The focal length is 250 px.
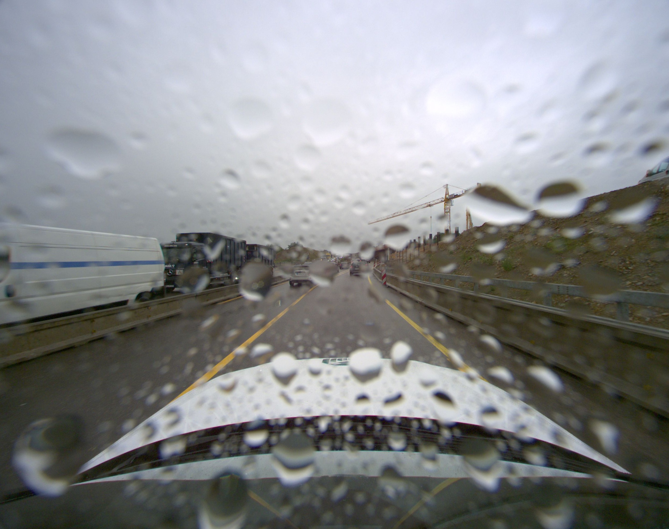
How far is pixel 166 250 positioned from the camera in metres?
8.69

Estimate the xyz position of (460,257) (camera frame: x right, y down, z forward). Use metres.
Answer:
(9.40, -0.40, 19.40)

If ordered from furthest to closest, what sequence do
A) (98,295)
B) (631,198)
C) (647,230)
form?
(631,198) → (647,230) → (98,295)

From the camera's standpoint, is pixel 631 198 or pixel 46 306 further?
pixel 631 198

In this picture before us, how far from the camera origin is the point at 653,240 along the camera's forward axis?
821 cm

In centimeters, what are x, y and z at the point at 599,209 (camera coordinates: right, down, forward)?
(1245, -251, 1197)

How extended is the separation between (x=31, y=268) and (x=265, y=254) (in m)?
24.5

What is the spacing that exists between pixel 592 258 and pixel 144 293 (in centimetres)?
1534

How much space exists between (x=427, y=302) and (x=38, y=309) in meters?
9.84

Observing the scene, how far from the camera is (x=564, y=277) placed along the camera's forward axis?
29.7 ft

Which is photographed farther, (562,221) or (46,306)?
(562,221)

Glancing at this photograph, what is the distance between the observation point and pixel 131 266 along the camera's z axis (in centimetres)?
713

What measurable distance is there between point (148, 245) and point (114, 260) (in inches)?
52.4

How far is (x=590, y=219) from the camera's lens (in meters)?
11.9

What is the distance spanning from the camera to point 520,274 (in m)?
11.2

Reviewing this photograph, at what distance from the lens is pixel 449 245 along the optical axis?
2619 cm

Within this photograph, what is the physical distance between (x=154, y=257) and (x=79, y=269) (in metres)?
2.39

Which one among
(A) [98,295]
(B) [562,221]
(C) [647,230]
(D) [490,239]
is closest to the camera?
(A) [98,295]

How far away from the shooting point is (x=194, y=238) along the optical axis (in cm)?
1741

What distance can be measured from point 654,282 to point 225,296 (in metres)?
14.1

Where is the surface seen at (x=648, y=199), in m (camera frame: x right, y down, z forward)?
(12.93, -2.65, 10.47)

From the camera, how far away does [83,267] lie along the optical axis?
5.81 m

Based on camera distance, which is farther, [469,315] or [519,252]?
[519,252]
